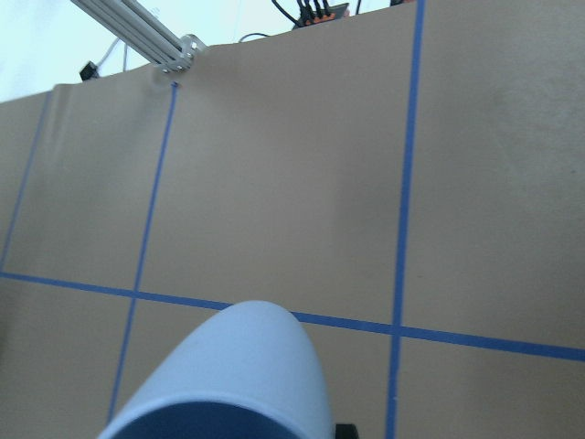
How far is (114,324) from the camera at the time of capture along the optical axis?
0.63m

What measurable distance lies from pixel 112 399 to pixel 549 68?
677mm

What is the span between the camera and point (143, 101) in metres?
0.74

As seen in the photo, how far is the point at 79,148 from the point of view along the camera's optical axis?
801 millimetres

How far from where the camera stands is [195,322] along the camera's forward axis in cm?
55.8

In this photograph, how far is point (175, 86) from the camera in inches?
27.84

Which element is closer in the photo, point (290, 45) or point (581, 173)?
point (581, 173)

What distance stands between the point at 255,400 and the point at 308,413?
1.7cm

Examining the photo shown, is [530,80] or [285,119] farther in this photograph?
[285,119]

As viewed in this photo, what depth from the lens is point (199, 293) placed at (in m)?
0.57

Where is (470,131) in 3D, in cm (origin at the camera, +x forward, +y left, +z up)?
(44.8, -18.9, 9.2)

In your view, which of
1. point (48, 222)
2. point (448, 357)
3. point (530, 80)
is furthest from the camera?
point (48, 222)

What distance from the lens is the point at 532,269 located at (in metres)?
0.39

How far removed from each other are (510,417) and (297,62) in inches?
19.20

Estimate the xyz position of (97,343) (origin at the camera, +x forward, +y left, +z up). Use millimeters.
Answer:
(638, 296, -190)

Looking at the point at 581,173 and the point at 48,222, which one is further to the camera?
the point at 48,222

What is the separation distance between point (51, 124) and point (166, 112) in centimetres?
33.9

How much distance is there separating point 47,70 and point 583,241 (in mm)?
1296

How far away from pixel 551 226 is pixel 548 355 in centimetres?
11.5

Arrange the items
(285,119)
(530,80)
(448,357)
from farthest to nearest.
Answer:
1. (285,119)
2. (530,80)
3. (448,357)

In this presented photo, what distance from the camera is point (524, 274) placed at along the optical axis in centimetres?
38.7

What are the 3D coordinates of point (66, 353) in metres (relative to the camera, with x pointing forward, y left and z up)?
(0.666, 0.358, -0.214)

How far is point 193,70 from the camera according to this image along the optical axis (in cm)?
69.5
